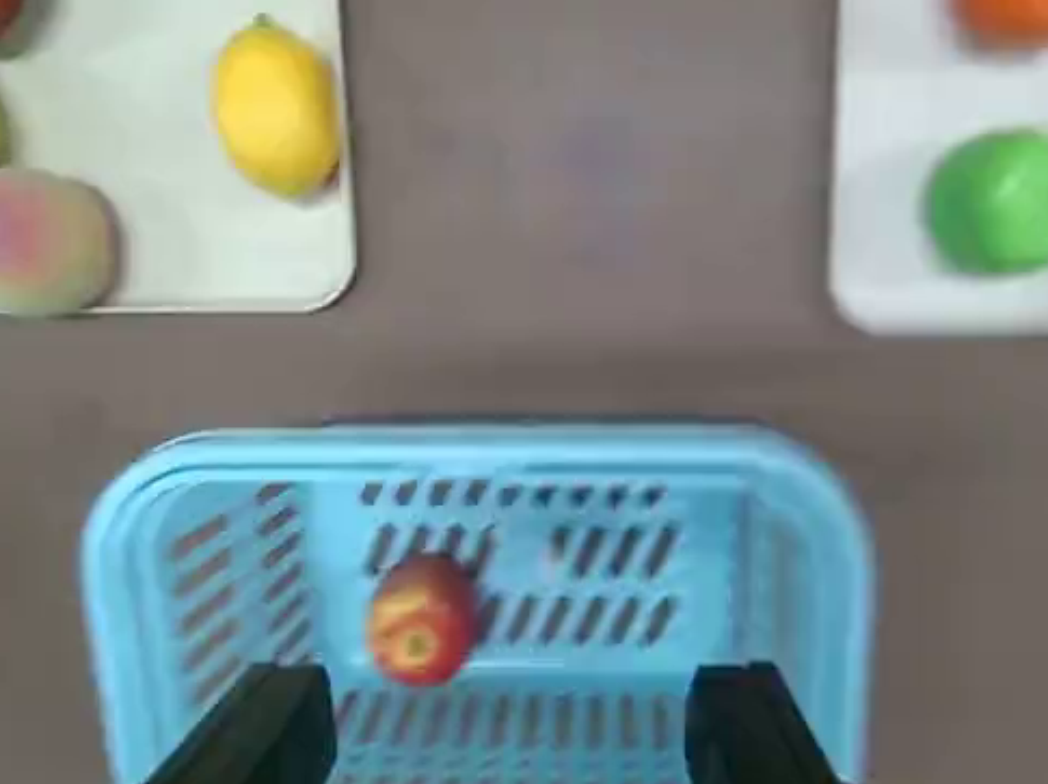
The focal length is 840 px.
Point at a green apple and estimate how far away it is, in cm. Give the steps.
Pixel: (1008, 193)
Endpoints: (1008, 130), (1008, 273)
Apparent span = 273 - 130 = 143 px
Physical span ≈ 6.9 cm
Distance = focal length · physical span / apparent span = 840 · 6.9 / 143 = 40.5 cm
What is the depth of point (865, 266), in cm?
47.1
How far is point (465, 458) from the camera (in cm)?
32.7
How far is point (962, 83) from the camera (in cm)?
44.7
